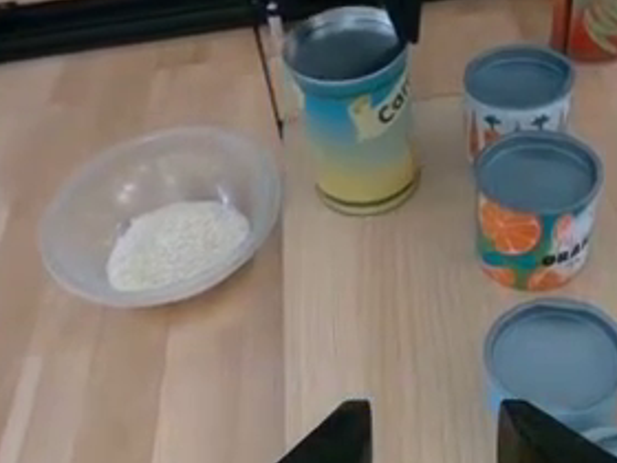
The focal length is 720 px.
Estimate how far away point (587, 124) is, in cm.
53.8
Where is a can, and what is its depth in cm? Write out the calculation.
Position in the image: (342, 51)
Edge pixels: (333, 9), (385, 207)
Size in pixels = sqrt((385 - 333)**2 + (207 - 9)**2) = 205 px
True size ~ 11.8 cm
Distance from the camera = focal length * true size / size in pixels = 720 * 11.8 / 205 = 41.4 cm
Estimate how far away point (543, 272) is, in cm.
37.6
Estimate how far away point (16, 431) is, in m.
0.420
